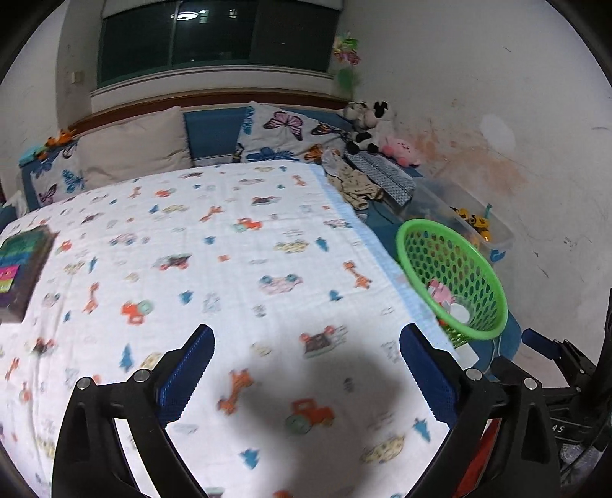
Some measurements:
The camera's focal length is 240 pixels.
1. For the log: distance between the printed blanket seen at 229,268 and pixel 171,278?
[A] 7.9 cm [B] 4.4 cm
A
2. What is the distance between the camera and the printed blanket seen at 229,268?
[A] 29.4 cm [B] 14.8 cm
A
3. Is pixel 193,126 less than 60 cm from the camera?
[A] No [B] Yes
A
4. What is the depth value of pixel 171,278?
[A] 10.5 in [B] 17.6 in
A
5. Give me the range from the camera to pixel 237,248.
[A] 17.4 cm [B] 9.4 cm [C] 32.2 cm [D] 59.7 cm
C
